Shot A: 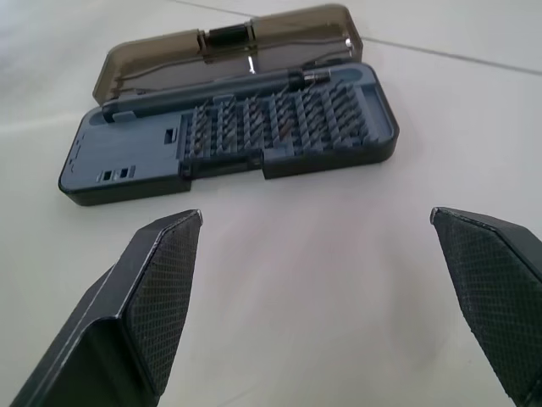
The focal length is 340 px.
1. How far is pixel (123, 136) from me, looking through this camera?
0.222 meters
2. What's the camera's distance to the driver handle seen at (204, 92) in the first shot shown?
0.222 meters
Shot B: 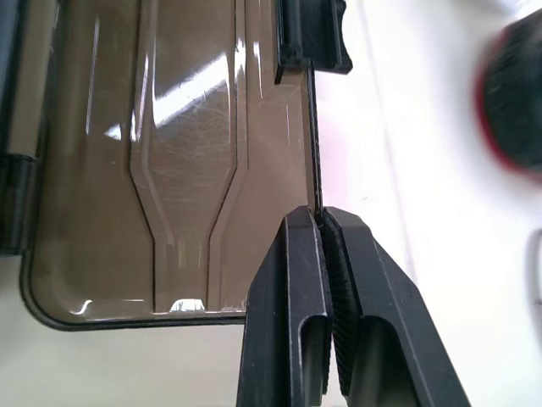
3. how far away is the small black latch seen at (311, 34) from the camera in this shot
0.108 meters
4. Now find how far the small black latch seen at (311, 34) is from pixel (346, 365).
0.097 meters
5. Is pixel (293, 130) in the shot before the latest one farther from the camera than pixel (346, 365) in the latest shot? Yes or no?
Yes
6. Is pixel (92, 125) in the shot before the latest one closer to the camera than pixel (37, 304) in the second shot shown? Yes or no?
No
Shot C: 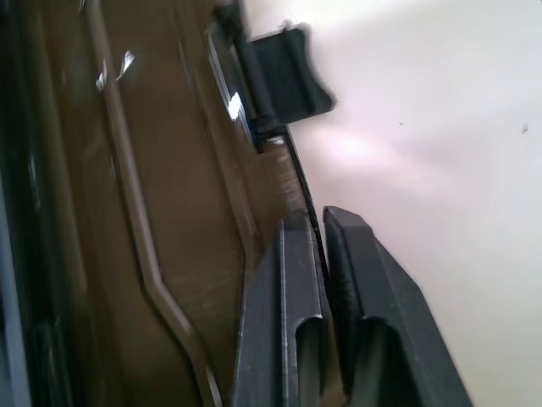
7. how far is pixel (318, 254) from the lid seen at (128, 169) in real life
0.061 meters
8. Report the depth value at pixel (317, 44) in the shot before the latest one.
0.109 meters
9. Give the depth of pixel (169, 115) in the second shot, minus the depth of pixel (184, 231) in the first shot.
0.033 meters
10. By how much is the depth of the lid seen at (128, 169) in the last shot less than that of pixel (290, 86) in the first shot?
0.124 meters
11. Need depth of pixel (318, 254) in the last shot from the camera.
0.071 meters
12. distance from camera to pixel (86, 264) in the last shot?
0.086 meters
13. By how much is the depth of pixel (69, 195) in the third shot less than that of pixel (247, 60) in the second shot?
0.043 meters
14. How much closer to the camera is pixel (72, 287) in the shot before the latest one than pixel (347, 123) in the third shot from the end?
0.097 meters
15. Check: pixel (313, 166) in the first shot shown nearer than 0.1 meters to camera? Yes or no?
No
